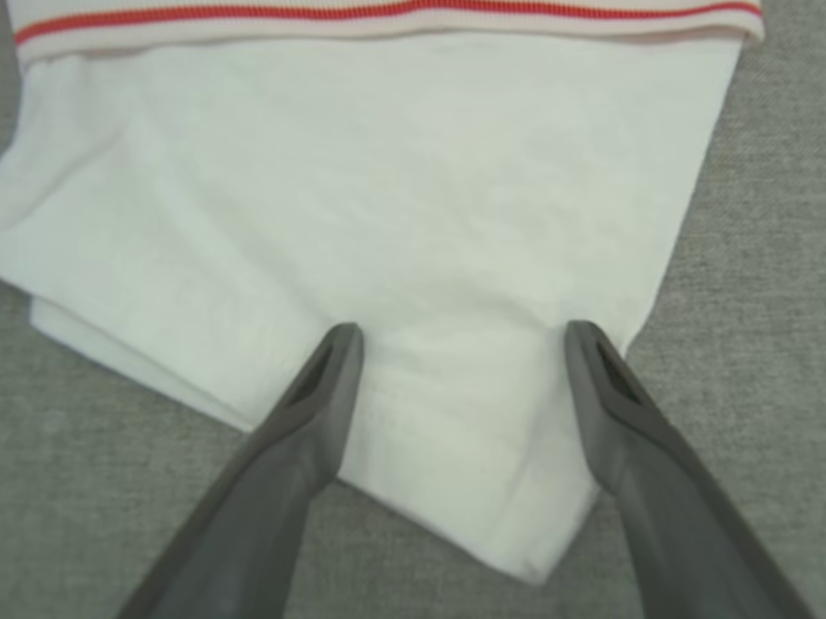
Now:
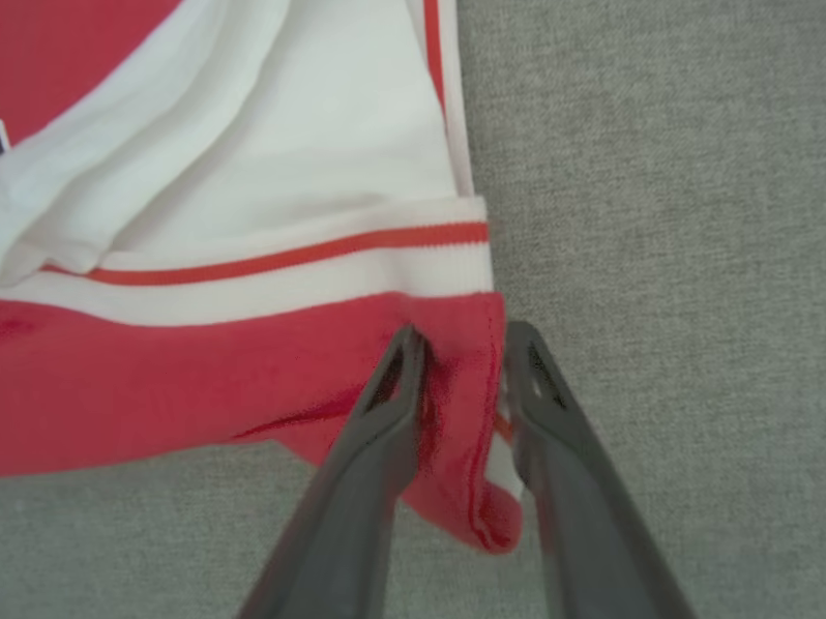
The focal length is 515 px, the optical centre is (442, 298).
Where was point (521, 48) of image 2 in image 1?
out of view
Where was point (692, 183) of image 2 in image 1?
out of view
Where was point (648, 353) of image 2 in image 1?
out of view
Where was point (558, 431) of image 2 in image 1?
on the gripper
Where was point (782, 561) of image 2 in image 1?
out of view
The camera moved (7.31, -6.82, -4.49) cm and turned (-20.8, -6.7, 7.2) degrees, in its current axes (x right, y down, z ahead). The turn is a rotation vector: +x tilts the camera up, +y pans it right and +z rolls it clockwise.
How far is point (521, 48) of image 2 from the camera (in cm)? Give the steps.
Same point in image 1: out of view, so can't triangulate
Estimated depth ~ 12.2 cm
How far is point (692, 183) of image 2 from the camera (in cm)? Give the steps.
Same point in image 1: out of view, so can't triangulate
Estimated depth ~ 11.8 cm
